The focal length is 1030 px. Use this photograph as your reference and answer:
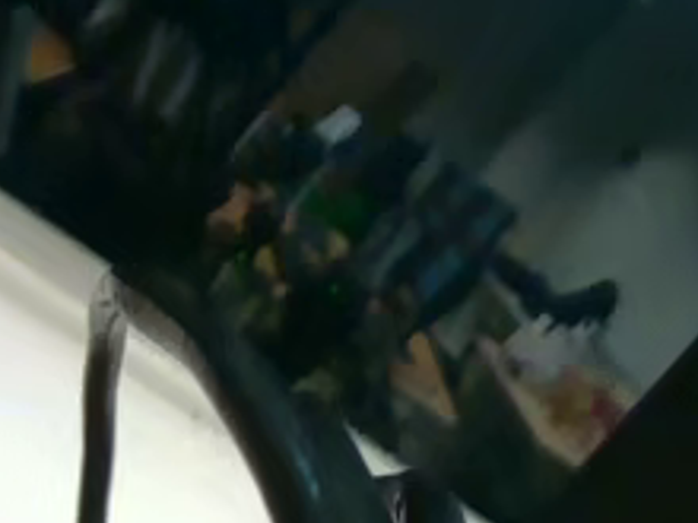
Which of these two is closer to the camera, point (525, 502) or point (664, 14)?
point (664, 14)

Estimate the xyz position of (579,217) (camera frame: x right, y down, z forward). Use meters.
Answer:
(0.140, -0.027, 0.623)

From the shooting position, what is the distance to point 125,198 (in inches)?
23.70

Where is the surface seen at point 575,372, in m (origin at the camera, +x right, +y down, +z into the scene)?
(0.147, 0.072, 0.652)

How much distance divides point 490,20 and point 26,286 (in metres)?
0.29

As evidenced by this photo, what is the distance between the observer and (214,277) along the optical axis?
618mm

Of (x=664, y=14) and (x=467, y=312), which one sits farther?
(x=467, y=312)

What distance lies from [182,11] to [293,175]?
4.15 inches

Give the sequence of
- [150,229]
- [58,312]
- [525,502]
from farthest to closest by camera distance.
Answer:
[525,502]
[150,229]
[58,312]

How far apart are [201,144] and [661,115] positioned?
0.27 meters

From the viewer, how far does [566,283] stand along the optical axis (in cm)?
63.5

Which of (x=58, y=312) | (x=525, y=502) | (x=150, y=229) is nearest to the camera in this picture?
(x=58, y=312)

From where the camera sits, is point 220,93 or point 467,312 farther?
point 467,312

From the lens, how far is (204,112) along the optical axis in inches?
23.33

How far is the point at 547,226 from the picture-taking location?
2.046ft

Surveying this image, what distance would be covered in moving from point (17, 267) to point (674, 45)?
387mm

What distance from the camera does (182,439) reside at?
594 millimetres

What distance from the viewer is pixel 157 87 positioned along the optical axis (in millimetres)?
587

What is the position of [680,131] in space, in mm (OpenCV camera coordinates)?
(199, -77, 612)

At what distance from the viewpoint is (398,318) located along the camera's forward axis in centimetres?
63.3

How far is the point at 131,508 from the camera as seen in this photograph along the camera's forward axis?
1.977ft

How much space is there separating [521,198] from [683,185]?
10.1 cm

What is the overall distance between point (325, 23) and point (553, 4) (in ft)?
0.42
